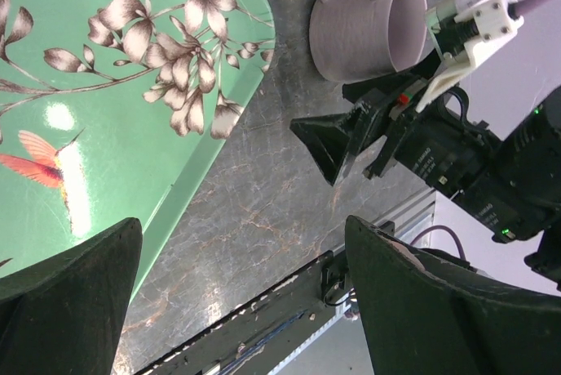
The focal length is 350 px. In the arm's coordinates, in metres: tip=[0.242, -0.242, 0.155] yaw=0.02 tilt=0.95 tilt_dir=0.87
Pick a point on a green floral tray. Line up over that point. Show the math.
Green floral tray: at (76, 88)
Spot straight below the gripper: (108, 174)
Offset right in the picture ≈ -0.017 m
Offset up in the picture ≈ 0.059 m
Picture right, in the arm's axes = (cos(yaw), sin(yaw)) = (cos(0.02), sin(0.02)) = (1.000, 0.020)
Picture up, in the arm's axes = (-sin(yaw), cos(yaw)) = (-0.020, 1.000)
Move = offset right * picture right + offset up * picture up = -0.017 * (1.000, 0.020) + 0.059 * (-0.020, 1.000) = (-0.018, 0.059) m
Target = tip + move = (0.242, -0.242) + (-0.018, 0.059) = (0.224, -0.183) m
Distance to move = sqrt((-0.018)^2 + 0.059^2) = 0.062 m
Already lined up (within 0.02 m)? 0.062 >= 0.02, so no
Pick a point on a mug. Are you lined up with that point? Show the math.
Mug: at (368, 29)
Spot straight below the gripper: (108, 174)
Offset right in the picture ≈ 0.226 m
Offset up in the picture ≈ 0.113 m
Picture right, in the arm's axes = (cos(yaw), sin(yaw)) = (cos(0.02), sin(0.02)) = (1.000, 0.020)
Picture up, in the arm's axes = (-sin(yaw), cos(yaw)) = (-0.020, 1.000)
Move = offset right * picture right + offset up * picture up = 0.226 * (1.000, 0.020) + 0.113 * (-0.020, 1.000) = (0.224, 0.118) m
Target = tip + move = (0.242, -0.242) + (0.224, 0.118) = (0.466, -0.124) m
Distance to move = sqrt(0.224^2 + 0.118^2) = 0.253 m
Lined up (within 0.02 m)? 0.253 >= 0.02, so no
